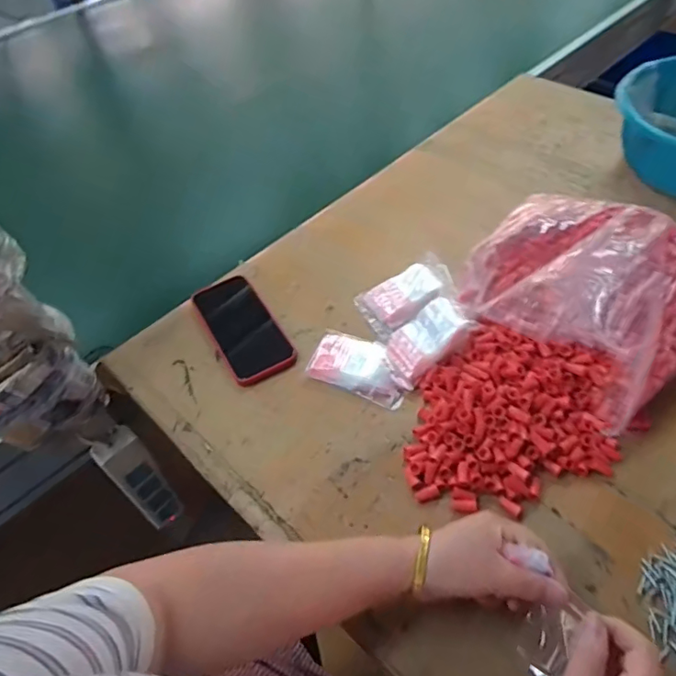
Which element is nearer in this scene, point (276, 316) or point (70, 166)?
point (276, 316)

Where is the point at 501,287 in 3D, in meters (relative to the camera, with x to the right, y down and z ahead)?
(0.192, -0.058, 0.616)

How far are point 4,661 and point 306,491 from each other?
1.081ft

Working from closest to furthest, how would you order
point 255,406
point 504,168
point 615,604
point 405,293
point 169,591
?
point 169,591
point 615,604
point 255,406
point 405,293
point 504,168

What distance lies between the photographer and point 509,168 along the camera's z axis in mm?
856

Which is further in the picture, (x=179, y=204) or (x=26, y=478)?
(x=179, y=204)

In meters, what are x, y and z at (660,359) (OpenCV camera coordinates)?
(0.335, 0.022, 0.547)

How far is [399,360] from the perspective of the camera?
0.606 metres

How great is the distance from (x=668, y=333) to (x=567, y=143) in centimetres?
47.9

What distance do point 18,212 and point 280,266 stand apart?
94.7 centimetres

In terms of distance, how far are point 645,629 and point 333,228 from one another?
0.587 meters

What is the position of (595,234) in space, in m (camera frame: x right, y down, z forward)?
(0.297, -0.119, 0.608)

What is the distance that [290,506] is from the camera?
0.524 meters

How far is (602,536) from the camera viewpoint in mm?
481

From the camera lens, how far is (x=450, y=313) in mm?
607

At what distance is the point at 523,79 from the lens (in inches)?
40.98

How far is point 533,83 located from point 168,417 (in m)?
0.932

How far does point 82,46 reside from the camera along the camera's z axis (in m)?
1.546

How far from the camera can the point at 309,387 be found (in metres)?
0.614

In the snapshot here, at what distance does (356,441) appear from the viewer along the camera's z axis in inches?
22.21

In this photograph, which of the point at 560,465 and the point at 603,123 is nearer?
the point at 560,465

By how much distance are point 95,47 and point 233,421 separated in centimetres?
148.9

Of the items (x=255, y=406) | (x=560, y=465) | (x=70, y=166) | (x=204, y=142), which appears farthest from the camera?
(x=204, y=142)
